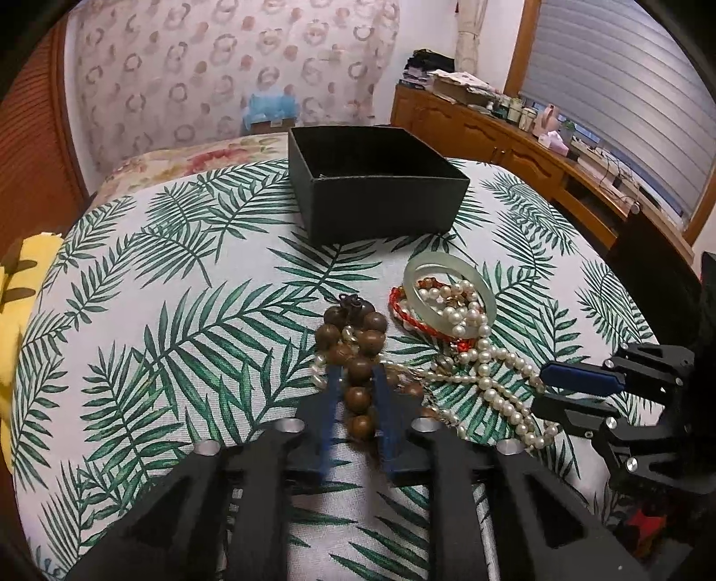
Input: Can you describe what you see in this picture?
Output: A robot's gripper reaches toward a pile of beaded jewelry on a table with a leaf-patterned cloth, with an open box behind it and a room with wooden cabinets and a window in the background.
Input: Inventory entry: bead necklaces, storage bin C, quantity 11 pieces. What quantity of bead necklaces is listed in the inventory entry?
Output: The entry lists 11 pieces.
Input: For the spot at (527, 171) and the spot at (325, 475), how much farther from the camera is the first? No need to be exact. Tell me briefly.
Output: About 0.99 meters further away.
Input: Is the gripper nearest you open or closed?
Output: Partly open
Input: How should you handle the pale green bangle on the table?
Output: Grip it gently and lift it slowly, since it may be brittle and other jewelry is tangled close to it.
